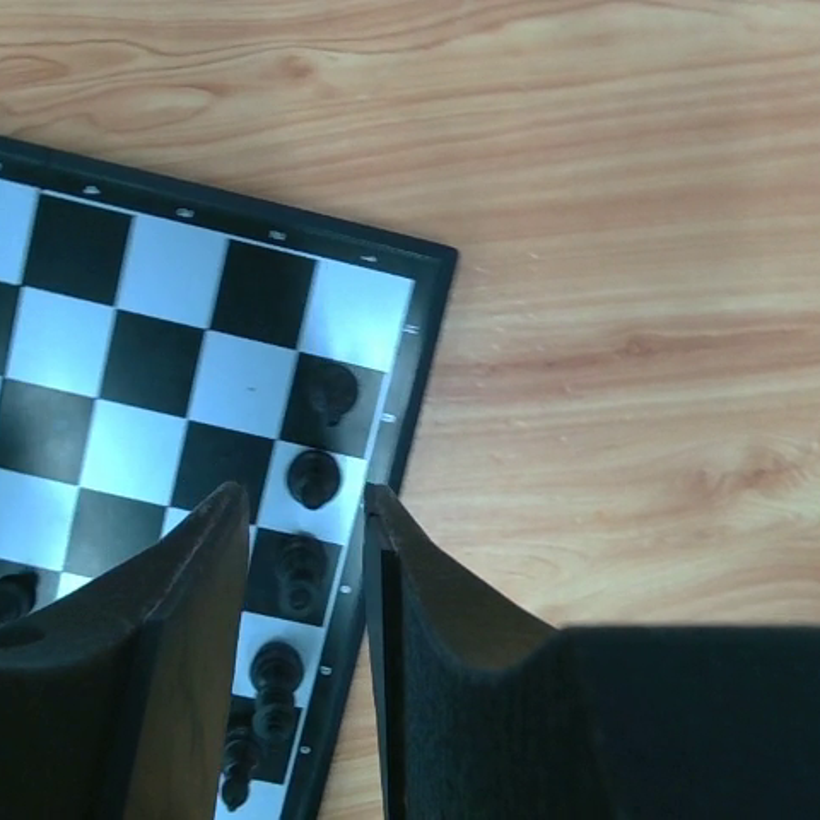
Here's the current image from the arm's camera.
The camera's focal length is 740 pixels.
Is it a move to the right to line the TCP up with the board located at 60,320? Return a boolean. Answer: false
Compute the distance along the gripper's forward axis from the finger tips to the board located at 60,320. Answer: 4.0in.
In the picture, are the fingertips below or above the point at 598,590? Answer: Above.
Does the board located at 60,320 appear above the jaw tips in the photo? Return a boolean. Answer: True.
